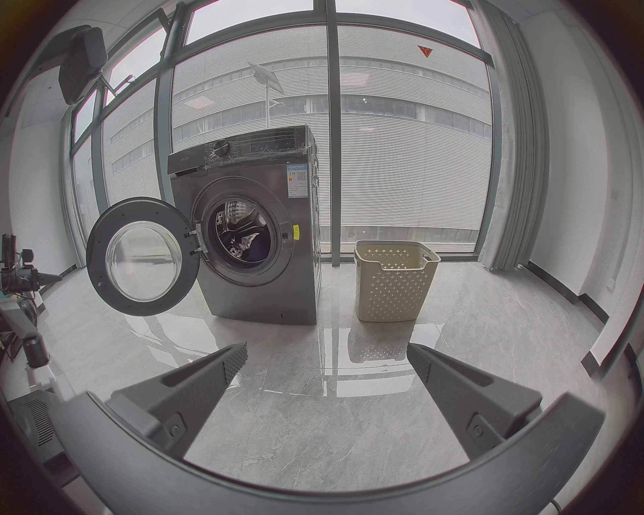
Q1. Does the camera see the surface at x=329, y=217 from a shorter distance than the surface at x=174, y=361?
A1. nope

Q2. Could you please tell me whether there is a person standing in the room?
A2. No, there is no person standing in the room.

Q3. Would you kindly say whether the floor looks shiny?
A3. Yes, the floor is shiny and shows reflections.

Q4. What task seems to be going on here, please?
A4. Loading or unloading laundry

Q5. I'd like the distance from the camera to the drum located at x=243, y=237.
A5. 26.8 inches or so.

